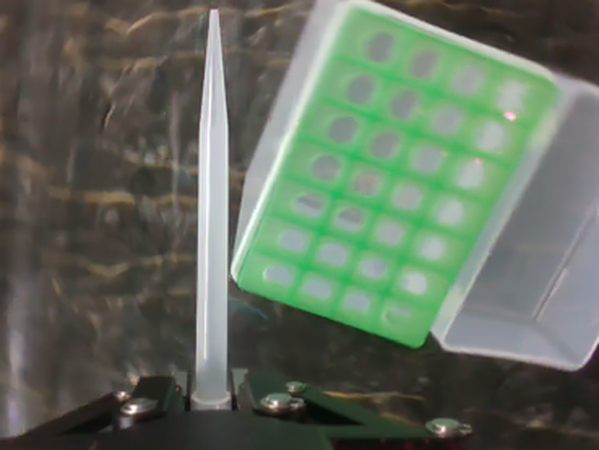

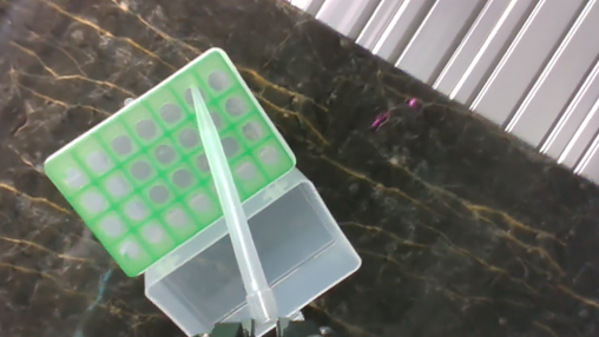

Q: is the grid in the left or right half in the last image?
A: left
